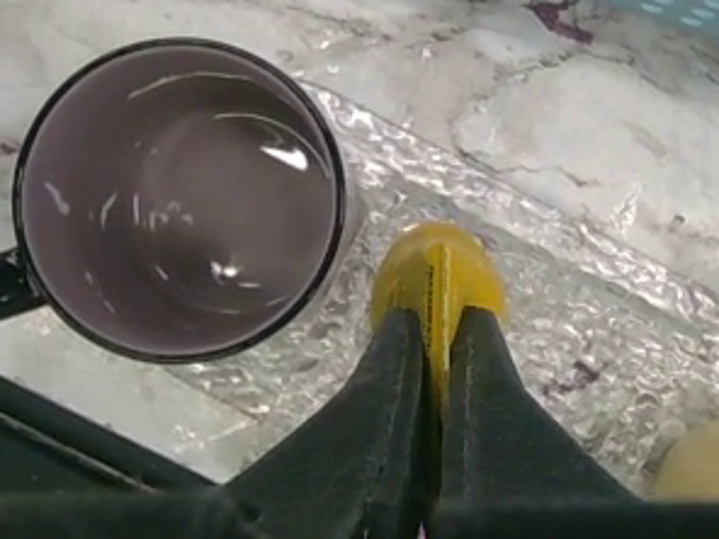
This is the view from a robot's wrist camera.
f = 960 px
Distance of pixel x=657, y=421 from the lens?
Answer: 34.4cm.
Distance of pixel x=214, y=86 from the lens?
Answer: 29.9cm.
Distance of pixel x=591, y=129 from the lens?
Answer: 34.5cm.
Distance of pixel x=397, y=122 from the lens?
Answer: 35.0cm.
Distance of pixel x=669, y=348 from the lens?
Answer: 34.3cm.
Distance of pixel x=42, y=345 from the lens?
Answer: 36.2cm.
